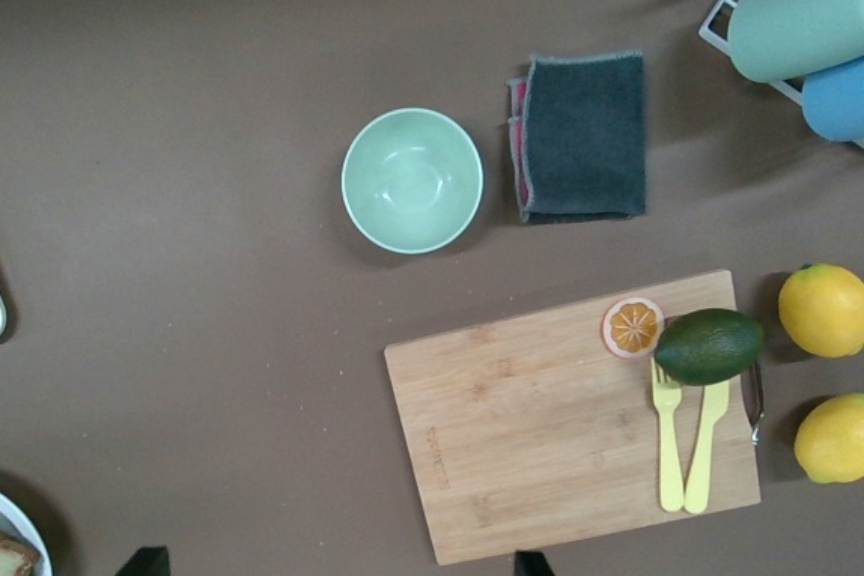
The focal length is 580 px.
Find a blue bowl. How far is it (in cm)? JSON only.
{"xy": [410, 169], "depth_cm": 52.8}
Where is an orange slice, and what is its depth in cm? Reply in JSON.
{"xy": [634, 319], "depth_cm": 54.0}
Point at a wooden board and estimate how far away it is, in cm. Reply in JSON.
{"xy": [530, 424], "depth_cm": 57.0}
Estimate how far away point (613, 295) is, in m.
0.542
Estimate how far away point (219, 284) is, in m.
0.577
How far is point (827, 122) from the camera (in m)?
0.450
